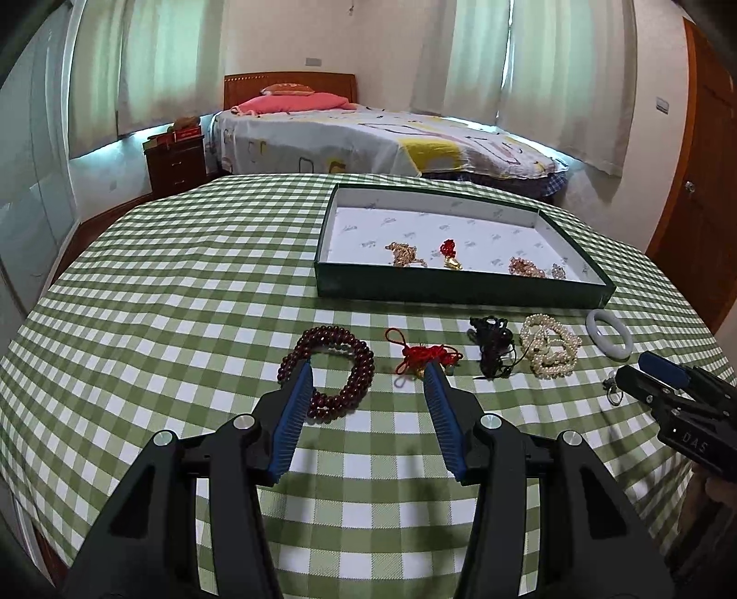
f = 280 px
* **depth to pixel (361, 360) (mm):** 182
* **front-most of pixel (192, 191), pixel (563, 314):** pixel (563, 314)
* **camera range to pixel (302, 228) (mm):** 338
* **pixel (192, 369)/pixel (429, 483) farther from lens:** pixel (192, 369)
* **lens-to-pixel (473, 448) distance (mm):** 68
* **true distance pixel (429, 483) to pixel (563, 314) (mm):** 224
